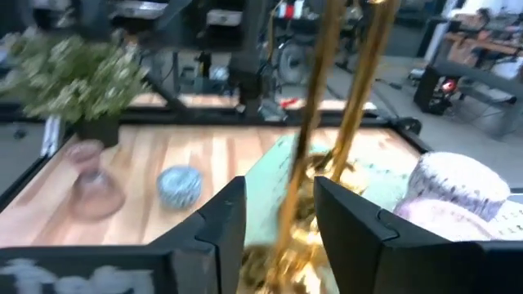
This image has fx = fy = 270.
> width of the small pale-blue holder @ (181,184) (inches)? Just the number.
2.3
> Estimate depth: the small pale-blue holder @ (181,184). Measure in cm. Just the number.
36.6
